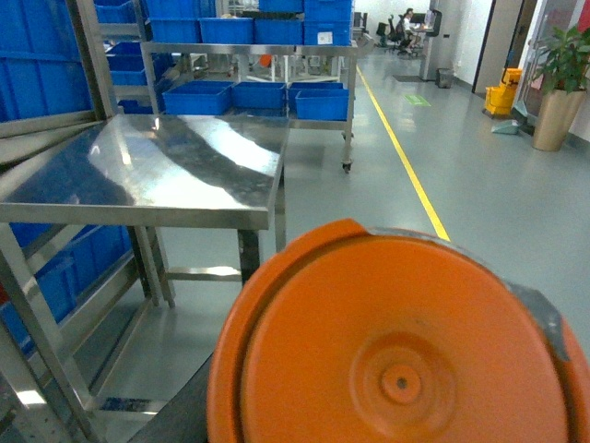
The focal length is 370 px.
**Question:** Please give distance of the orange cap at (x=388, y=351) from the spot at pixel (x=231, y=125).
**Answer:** It's about 106.1 cm.

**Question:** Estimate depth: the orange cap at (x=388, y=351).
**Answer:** It's about 8.4 cm away.

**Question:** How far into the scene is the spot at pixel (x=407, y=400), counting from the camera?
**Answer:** About 7.7 cm from the camera.

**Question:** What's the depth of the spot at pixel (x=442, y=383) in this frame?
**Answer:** Its depth is about 7.8 cm.

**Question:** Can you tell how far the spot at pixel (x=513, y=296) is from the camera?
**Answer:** 8.2 cm, roughly.

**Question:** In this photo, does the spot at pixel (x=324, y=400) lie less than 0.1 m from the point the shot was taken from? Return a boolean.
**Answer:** True

